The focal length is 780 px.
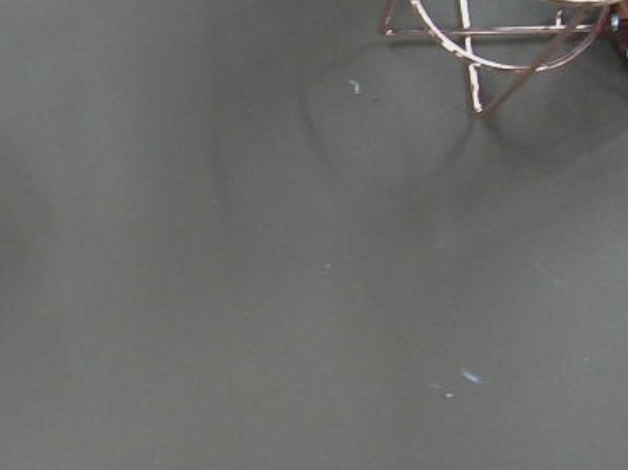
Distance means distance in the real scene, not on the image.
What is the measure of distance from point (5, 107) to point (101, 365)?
12.5cm

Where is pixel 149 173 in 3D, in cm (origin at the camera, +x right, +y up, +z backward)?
(-7.5, 2.8, -35.2)

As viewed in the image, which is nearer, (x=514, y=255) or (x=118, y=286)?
(x=118, y=286)

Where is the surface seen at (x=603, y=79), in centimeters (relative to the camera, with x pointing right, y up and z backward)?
(14.1, 7.6, -38.5)

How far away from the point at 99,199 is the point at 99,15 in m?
0.09

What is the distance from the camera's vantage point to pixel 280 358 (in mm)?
344

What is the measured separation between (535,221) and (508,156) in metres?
0.03

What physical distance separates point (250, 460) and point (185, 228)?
106mm

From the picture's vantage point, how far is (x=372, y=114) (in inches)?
14.51

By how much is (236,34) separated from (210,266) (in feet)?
0.37

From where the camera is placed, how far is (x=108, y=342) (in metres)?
0.34

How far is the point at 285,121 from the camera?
1.193 feet

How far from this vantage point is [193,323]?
34.2 centimetres

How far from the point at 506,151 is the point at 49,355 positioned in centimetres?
22.8

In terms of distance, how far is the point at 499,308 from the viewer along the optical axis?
35.8 cm

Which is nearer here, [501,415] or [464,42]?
[501,415]

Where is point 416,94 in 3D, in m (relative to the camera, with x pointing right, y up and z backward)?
(0.049, 0.067, -0.373)

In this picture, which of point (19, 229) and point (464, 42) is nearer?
point (19, 229)

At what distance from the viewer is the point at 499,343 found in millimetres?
355

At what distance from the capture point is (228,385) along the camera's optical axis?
339 millimetres

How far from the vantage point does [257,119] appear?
0.36m
